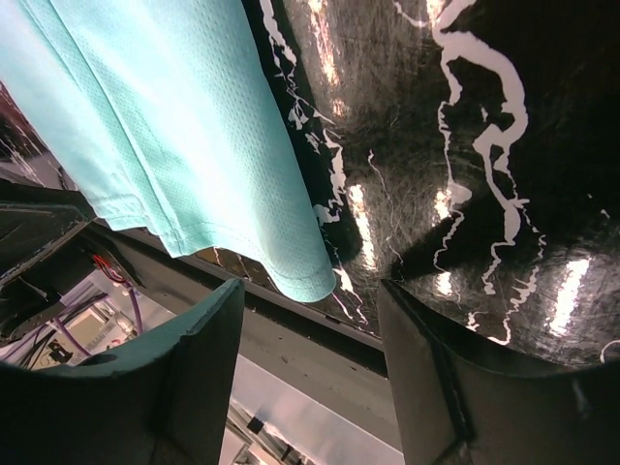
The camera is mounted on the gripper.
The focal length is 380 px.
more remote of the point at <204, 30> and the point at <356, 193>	the point at <356, 193>
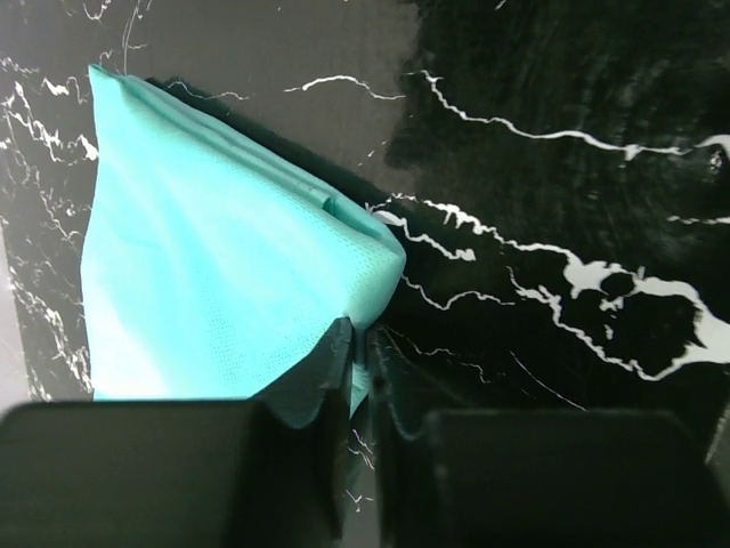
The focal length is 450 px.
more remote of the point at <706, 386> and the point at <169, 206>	the point at <169, 206>
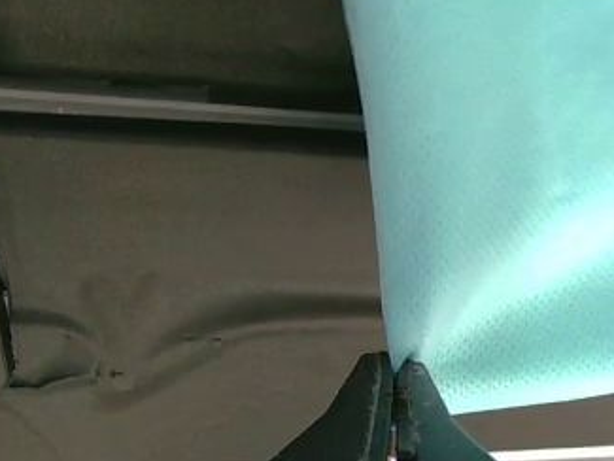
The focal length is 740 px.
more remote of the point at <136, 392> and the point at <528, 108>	the point at <136, 392>
